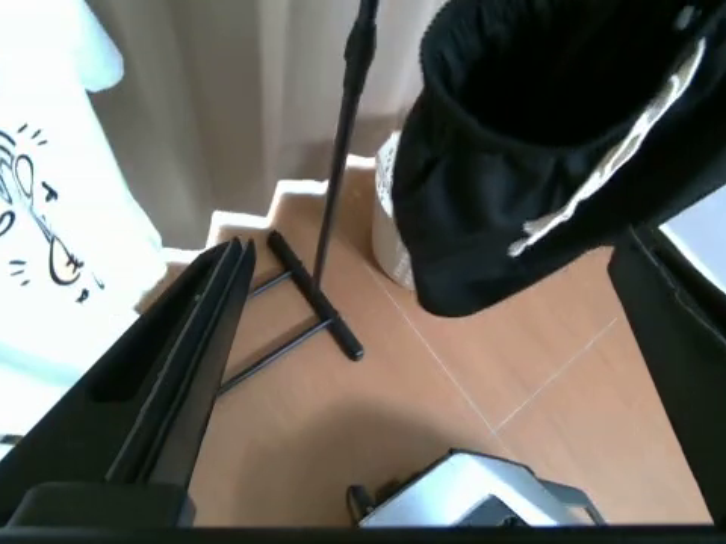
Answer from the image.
[request] At what distance from the camera does the spot at <395, 440> appear? A rough figure will do. Use a full sentence.
[reply] The distance between the lens and the spot at <395, 440> is 1174mm.
[request] Can you see whether the spot at <365, 482> or the spot at <262, 224> is farther from the camera? Use a full sentence.
[reply] Comparing the spot at <262, 224> and the spot at <365, 482>, the more distant object is the spot at <262, 224>.
[request] How much greater is the camera distance to the spot at <549, 352> than to the spot at <38, 239>? A rough figure will do. Use a full sentence.
[reply] From the camera, the spot at <549, 352> is more distant than the spot at <38, 239> by 906mm.
[request] What's nearer the camera in this picture, the spot at <53, 123> or the spot at <401, 393>? Use a full sentence.
[reply] In the depth comparison of the spot at <53, 123> and the spot at <401, 393>, the closer one is the spot at <53, 123>.
[request] Any idea how far the spot at <549, 352> is from the spot at <395, 440>? A rough figure will do. Use a full sentence.
[reply] The spot at <395, 440> lies at a distance from the spot at <549, 352> of about 499mm.
